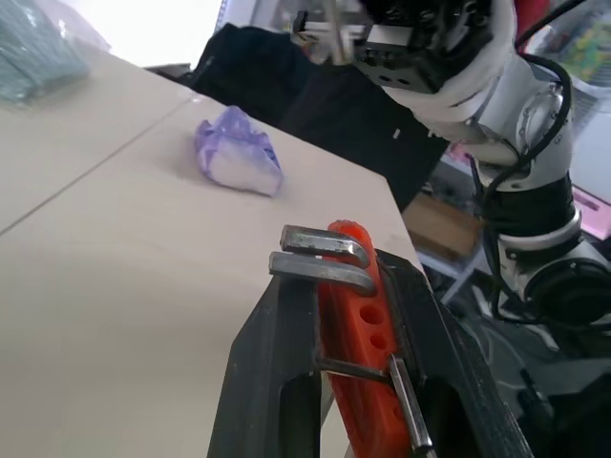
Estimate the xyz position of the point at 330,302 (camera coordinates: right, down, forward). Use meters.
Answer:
(0.005, 0.014, 0.075)

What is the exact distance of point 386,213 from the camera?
0.58 metres

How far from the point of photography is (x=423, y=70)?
16.4cm

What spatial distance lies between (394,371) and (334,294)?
0.02 m

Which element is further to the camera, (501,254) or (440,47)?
(501,254)

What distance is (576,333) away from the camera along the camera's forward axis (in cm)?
30.5

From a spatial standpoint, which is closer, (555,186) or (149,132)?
(555,186)

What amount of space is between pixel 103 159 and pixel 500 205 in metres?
0.36

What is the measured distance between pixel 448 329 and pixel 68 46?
57.0cm

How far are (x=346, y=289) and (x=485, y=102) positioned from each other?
18.0 cm

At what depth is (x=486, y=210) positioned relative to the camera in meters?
0.28

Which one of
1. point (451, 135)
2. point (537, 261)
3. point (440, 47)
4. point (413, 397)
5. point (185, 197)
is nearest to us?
point (413, 397)

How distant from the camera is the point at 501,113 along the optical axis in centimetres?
21.4

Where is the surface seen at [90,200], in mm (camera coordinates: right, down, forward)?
(-178, -26, 307)

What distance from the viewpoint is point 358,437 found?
0.07m

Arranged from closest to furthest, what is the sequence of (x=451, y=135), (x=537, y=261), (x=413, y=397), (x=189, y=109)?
(x=413, y=397)
(x=451, y=135)
(x=537, y=261)
(x=189, y=109)

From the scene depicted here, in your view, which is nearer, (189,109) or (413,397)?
(413,397)

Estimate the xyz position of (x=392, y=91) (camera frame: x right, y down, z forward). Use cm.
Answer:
(4.3, -7.0, 18.5)

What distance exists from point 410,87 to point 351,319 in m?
0.14

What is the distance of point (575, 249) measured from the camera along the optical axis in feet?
0.92

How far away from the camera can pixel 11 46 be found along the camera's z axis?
38.1cm

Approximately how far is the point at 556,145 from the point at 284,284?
23.5cm

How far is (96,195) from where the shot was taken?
1.040 feet
